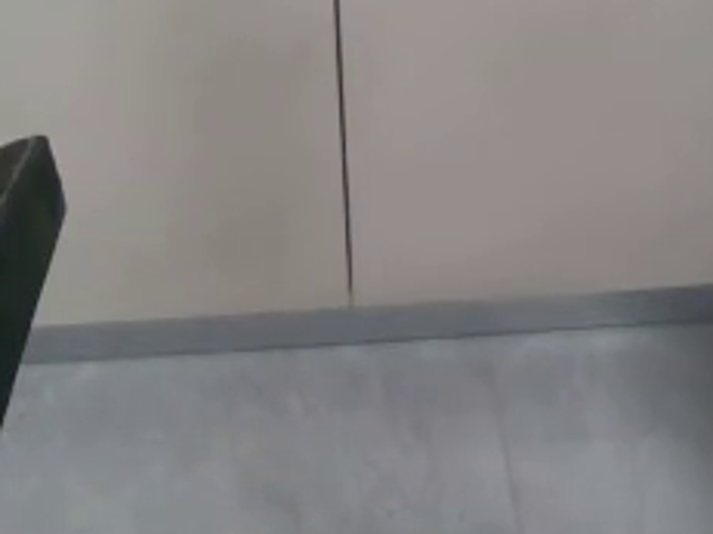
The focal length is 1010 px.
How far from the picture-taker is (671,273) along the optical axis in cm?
84.7

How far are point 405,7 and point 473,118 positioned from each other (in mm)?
108

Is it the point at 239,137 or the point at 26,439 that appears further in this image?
the point at 26,439

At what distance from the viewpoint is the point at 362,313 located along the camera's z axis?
938mm

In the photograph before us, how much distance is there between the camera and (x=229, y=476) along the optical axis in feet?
2.886

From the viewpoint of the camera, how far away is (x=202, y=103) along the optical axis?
26.93 inches

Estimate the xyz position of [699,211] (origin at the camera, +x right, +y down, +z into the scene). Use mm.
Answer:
(271, -45, 796)

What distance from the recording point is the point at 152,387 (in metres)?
0.939

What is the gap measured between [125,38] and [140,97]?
0.155 feet

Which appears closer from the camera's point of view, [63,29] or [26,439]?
[63,29]

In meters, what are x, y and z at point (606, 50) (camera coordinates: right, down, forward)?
(0.169, -0.147, 0.675)

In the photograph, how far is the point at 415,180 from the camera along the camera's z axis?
2.469ft

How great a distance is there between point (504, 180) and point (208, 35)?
250 millimetres

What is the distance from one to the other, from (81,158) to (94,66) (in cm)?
8.2

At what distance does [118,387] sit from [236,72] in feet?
1.282

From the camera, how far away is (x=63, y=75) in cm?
65.6

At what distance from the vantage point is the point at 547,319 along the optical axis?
97.4 centimetres

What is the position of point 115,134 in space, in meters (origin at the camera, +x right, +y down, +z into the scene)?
(-0.167, -0.093, 0.696)

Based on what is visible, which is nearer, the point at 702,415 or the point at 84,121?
the point at 84,121

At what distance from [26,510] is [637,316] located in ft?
1.904

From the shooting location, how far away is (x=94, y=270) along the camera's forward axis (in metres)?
0.795
